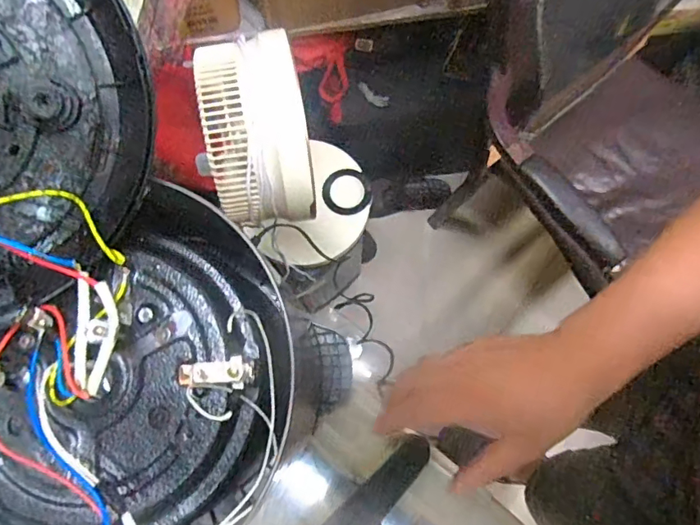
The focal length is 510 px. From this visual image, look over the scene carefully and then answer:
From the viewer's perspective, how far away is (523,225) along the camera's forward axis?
1525mm

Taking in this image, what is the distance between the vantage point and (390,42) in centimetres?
108.3

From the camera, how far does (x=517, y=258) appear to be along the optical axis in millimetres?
1565

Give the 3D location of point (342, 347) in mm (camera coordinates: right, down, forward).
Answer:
(-7, 82, 488)

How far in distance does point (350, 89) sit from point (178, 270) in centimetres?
93.5

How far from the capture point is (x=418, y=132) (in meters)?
1.330

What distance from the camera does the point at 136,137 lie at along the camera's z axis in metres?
0.351

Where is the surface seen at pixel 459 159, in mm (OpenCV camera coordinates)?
(310, -290, 1428)

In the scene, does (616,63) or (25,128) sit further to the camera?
(616,63)

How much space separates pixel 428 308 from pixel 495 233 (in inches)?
12.04

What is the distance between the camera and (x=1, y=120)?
0.320m

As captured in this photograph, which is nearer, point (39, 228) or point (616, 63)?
point (39, 228)

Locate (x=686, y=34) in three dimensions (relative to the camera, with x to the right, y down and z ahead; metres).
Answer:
(0.745, -0.506, 1.121)

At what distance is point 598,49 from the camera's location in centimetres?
110.5

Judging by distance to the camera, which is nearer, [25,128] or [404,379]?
[25,128]

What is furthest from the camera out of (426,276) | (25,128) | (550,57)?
(426,276)

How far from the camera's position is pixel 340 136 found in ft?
4.350

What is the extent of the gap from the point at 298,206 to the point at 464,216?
37.36 inches

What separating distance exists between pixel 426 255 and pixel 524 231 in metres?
0.305

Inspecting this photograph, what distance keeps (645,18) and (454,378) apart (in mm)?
1018

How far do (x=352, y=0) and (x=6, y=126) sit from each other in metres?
0.775

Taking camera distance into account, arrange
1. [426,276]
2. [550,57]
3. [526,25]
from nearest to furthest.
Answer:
[526,25] < [550,57] < [426,276]

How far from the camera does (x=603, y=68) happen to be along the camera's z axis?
1148 mm
